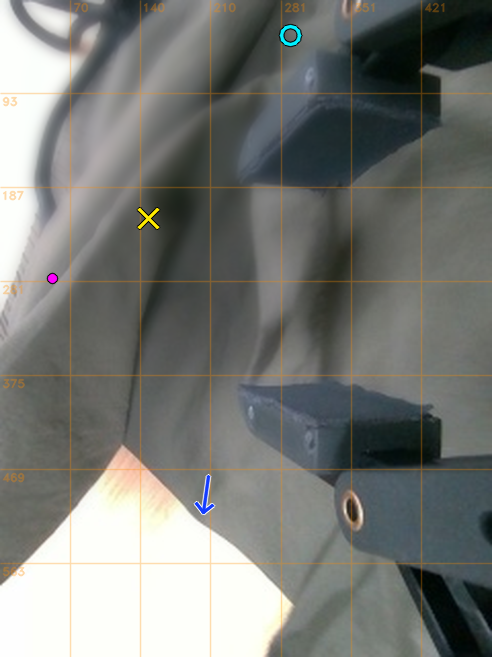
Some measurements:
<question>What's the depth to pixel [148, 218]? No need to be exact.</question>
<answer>Roughly 0.12 metres.</answer>
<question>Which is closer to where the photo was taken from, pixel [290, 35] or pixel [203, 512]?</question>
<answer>Pixel [290, 35], I think.</answer>
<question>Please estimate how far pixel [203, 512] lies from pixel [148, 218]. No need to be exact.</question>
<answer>My estimate is 0.11 metres.</answer>
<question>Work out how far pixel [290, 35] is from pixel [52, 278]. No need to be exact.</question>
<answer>I get 0.10 metres.</answer>
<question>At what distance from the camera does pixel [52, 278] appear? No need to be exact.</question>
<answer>That's 0.11 metres.</answer>
